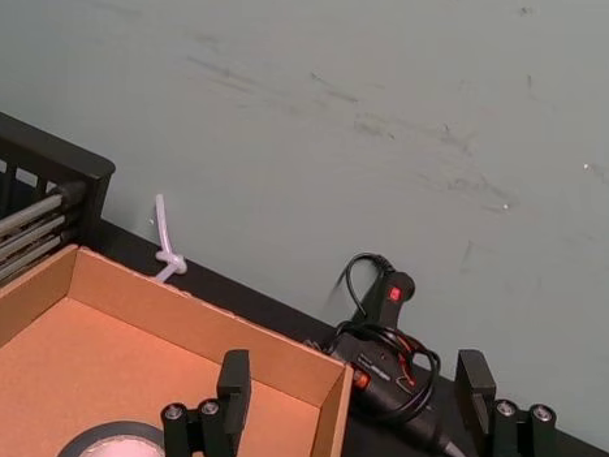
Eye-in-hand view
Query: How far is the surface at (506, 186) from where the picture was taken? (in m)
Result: 0.375 metres
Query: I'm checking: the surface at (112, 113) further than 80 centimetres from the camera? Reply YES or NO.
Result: NO
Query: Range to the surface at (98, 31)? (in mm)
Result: 403 millimetres
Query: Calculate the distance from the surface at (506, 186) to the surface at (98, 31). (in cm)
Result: 33.7 centimetres
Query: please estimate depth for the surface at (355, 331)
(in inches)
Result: 14.3 inches
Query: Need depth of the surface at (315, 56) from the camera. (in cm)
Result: 37.2 centimetres
